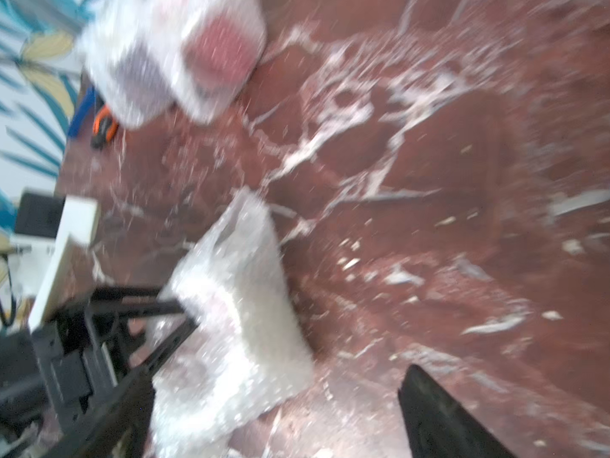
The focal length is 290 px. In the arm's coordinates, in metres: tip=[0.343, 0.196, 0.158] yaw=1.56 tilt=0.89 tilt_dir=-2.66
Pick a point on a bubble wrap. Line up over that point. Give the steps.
Bubble wrap: at (241, 364)
Where the gripper would land: (374, 339)
Gap right in the image ≈ -0.066 m
Gap up in the image ≈ -0.012 m
Image right, in the arm's axes = (cos(yaw), sin(yaw)) = (cos(1.56), sin(1.56)) = (0.011, 1.000)
Image up, in the arm's axes = (-sin(yaw), cos(yaw)) = (-1.000, 0.011)
Move = gap right × image right + gap up × image up = -0.066 × (0.011, 1.000) + (-0.012) × (-1.000, 0.011) = (0.011, -0.066) m
Target = tip + move = (0.343, 0.196) + (0.011, -0.066) = (0.354, 0.130) m
Distance to move = √(0.011² + (-0.066)²) = 0.067 m
Lined up before the move (within 0.02 m)? 0.067 ≥ 0.02, so no
